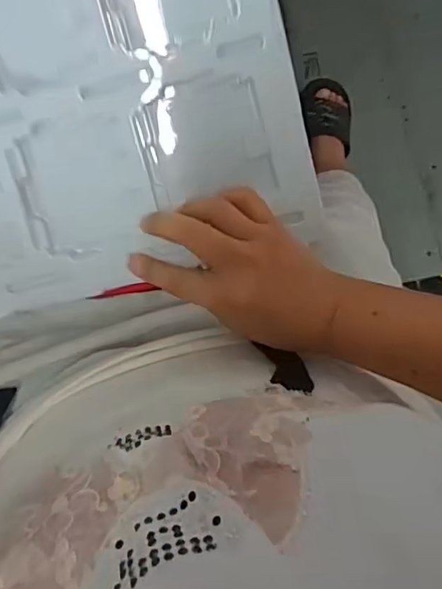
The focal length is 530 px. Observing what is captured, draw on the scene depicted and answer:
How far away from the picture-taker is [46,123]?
0.340 metres

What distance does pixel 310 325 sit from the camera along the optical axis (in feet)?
1.144

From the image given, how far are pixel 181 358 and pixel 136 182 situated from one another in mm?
124

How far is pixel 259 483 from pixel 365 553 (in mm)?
42

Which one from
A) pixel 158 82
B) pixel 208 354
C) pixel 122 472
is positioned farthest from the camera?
pixel 208 354

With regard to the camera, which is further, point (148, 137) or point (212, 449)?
point (148, 137)

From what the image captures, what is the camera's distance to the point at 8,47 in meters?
0.321

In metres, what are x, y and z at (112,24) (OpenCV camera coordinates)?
(-0.071, -0.179, 0.322)

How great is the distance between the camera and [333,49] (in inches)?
47.09

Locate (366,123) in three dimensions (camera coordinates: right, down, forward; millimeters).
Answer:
(308, -383, 1192)

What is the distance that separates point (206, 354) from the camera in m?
0.376

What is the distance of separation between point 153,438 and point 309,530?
0.242ft

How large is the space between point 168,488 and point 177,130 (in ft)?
0.732

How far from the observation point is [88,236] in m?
0.371

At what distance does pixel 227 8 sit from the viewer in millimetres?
320

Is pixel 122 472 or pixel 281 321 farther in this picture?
pixel 281 321

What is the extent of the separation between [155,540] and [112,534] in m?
0.022

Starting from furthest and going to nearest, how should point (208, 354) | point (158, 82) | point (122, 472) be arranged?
point (208, 354) → point (158, 82) → point (122, 472)

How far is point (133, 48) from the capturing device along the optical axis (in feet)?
1.071

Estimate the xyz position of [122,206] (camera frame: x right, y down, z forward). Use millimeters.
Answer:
(-70, -64, 362)

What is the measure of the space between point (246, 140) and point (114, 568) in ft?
0.847

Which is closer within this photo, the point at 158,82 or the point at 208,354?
the point at 158,82

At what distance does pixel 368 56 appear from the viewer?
1.158 metres
